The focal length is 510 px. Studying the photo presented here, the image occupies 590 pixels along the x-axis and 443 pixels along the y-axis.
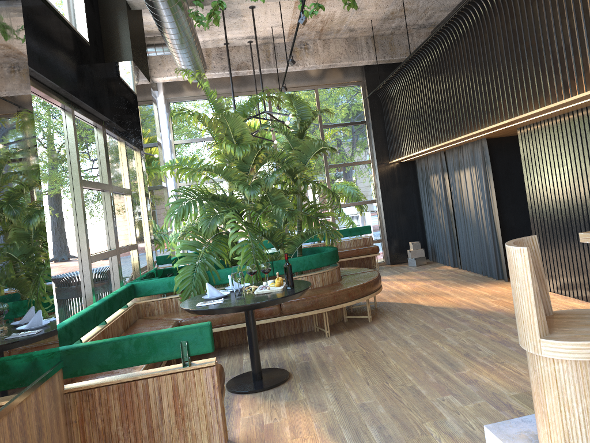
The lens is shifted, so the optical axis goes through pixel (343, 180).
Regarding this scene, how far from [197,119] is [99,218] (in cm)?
184

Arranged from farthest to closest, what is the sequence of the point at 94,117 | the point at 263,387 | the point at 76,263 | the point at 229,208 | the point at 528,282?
1. the point at 229,208
2. the point at 94,117
3. the point at 76,263
4. the point at 263,387
5. the point at 528,282

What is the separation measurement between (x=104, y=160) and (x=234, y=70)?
4.16m

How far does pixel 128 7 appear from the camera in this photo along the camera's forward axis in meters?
5.87

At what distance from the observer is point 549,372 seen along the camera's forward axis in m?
2.26

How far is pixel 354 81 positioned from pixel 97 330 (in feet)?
24.2

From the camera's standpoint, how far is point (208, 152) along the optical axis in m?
9.95

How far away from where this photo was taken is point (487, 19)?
5.83m

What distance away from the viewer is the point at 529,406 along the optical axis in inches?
125

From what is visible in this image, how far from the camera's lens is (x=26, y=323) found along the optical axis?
2.37 meters

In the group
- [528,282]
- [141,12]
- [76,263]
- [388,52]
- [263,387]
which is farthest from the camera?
[388,52]

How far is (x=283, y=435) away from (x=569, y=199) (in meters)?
3.92

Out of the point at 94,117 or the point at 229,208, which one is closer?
the point at 94,117

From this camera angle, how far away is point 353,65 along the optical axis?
32.5ft

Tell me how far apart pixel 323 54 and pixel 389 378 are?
6852 mm

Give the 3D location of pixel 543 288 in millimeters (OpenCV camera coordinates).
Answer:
(1014, 549, 2600)

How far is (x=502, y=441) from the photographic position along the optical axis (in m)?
2.52

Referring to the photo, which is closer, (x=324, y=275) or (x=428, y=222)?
(x=324, y=275)

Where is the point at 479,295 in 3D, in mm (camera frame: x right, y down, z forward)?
(1728, 1453, 6498)

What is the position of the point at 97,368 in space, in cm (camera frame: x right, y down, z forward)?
(-132, 101, 275)

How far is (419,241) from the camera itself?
9693 mm

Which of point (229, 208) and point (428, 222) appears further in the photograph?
point (428, 222)

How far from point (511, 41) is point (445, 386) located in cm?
358
